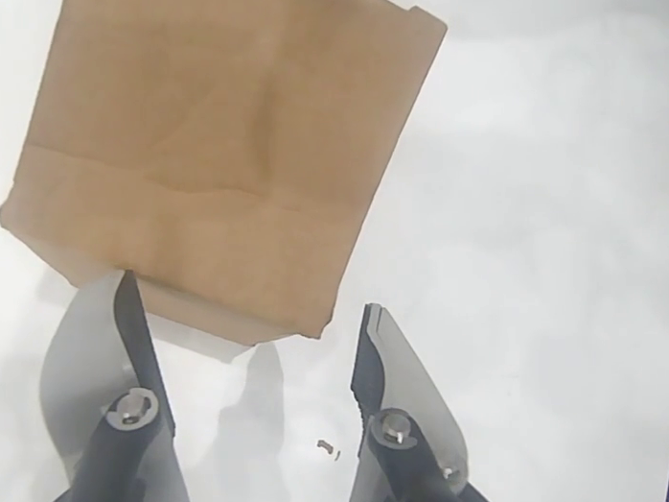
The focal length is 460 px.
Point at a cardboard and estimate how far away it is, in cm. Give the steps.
Location: (227, 93)
Endpoints: (49, 52), (377, 184)
Size in pixels = √((377 - 49)² + (184 - 52)²) = 354 px
Actual size ≈ 8.3 cm
Depth = focal length × actual size / size in pixels = 460 × 8.3 / 354 = 10.8 cm
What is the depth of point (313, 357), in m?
0.20
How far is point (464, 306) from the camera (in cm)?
22.7
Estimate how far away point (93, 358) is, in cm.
10.1
